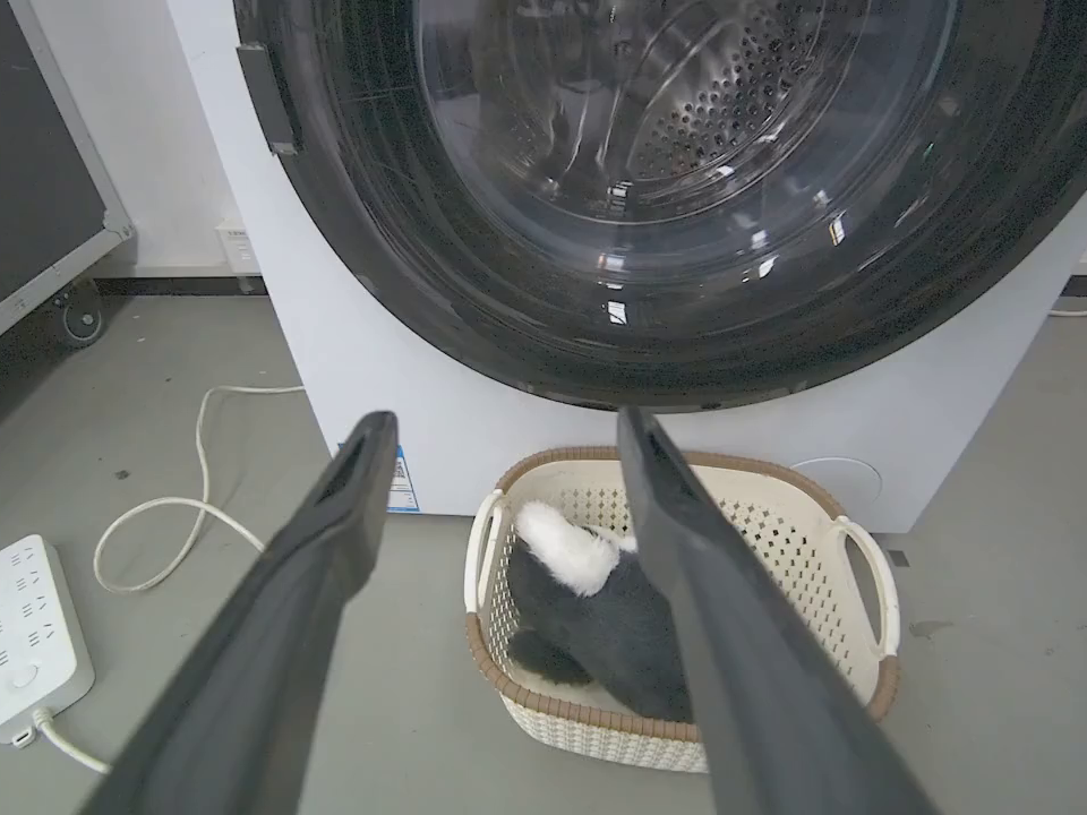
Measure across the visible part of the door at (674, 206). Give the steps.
Actual span ≈ 45.5 cm
Opposite edges: (304, 206), (1072, 206)
Apparent span = 1072 − 304 = 768 px
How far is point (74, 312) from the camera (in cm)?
98.3
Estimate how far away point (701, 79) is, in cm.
35.0
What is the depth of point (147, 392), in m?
0.89
